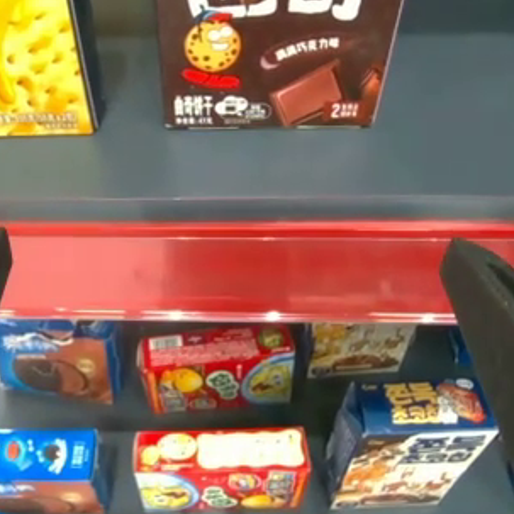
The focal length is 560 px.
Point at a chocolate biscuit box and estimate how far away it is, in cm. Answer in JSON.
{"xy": [273, 38], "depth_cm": 19.9}
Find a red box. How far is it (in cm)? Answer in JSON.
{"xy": [212, 368], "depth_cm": 50.3}
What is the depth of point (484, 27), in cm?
27.2
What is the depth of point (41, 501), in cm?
45.3
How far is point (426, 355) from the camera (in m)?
0.57
